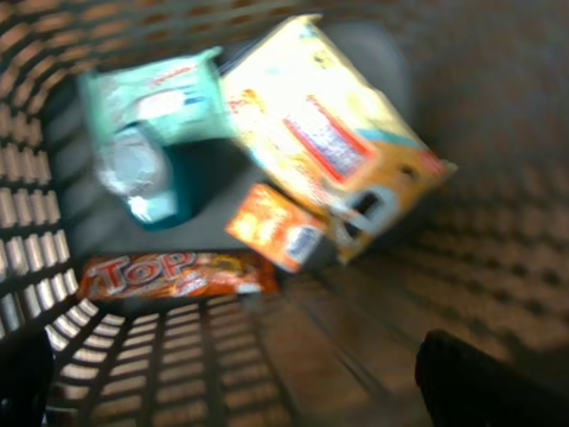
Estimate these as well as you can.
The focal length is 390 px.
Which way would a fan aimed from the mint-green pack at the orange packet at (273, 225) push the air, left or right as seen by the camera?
Right
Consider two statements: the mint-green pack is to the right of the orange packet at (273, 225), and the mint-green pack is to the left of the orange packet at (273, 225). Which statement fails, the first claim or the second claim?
The first claim
